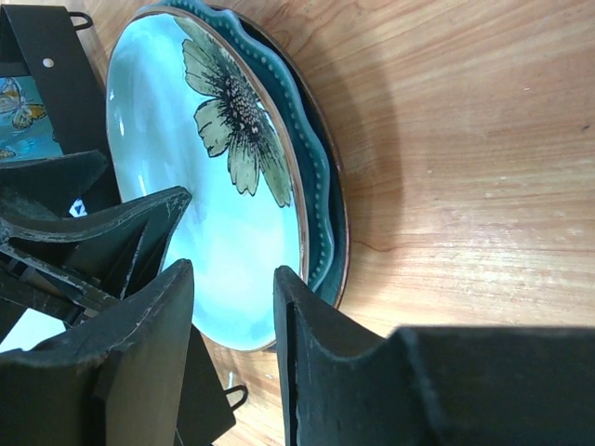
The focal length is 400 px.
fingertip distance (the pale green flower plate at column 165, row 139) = 13.6cm
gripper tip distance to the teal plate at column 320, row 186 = 5.2cm
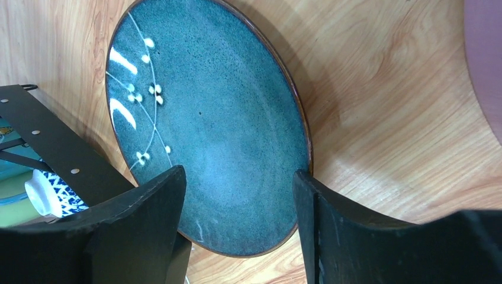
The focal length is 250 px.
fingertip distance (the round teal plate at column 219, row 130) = 5.8cm
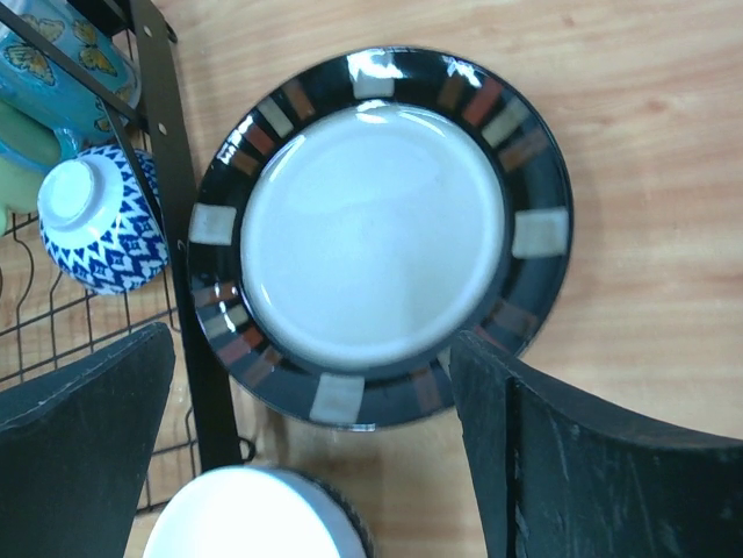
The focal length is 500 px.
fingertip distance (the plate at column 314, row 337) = 14.0cm
